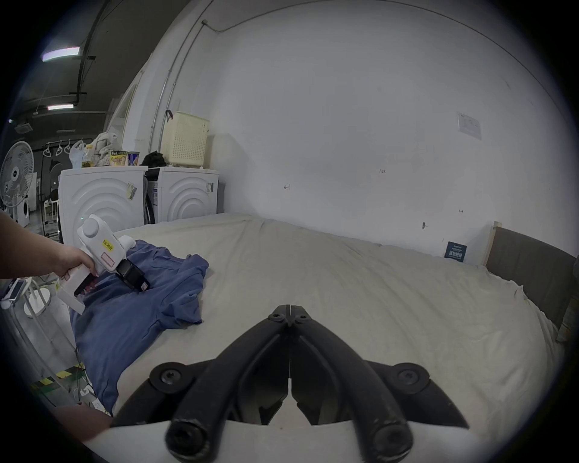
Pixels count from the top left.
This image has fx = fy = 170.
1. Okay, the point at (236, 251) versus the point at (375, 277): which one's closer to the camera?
the point at (375, 277)
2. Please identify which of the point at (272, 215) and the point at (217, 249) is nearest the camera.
the point at (217, 249)
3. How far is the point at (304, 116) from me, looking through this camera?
about 1.059 m
